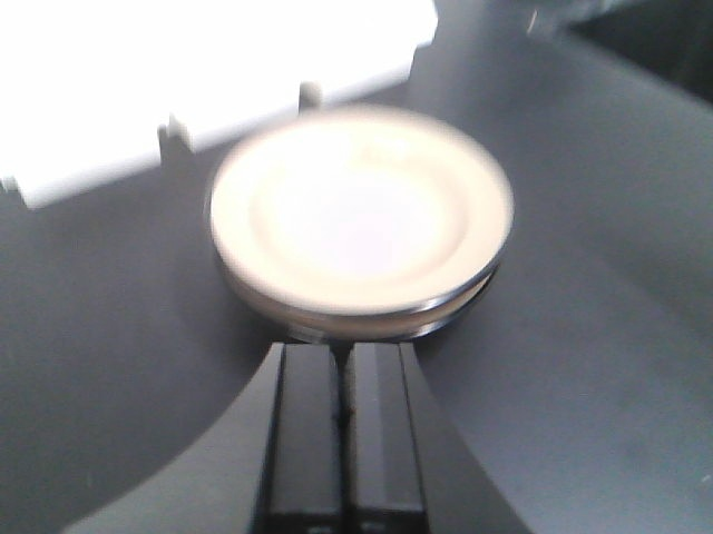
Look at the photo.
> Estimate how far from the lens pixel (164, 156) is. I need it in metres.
0.584
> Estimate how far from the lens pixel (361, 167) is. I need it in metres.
0.482
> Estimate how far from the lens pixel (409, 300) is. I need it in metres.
0.357
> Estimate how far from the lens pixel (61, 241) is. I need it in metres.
0.494
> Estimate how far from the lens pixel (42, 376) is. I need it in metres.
0.395
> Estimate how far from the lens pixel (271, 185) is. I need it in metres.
0.452
